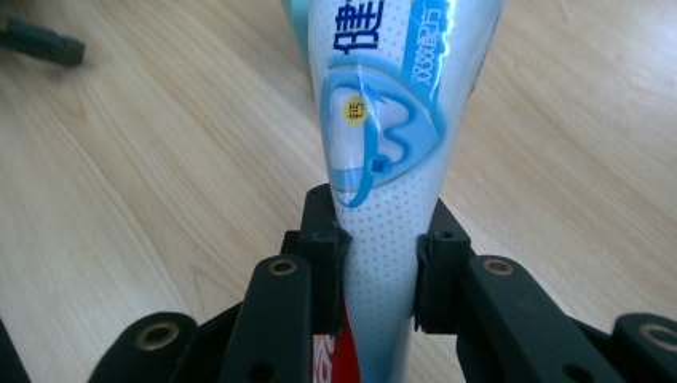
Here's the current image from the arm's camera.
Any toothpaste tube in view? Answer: Yep.
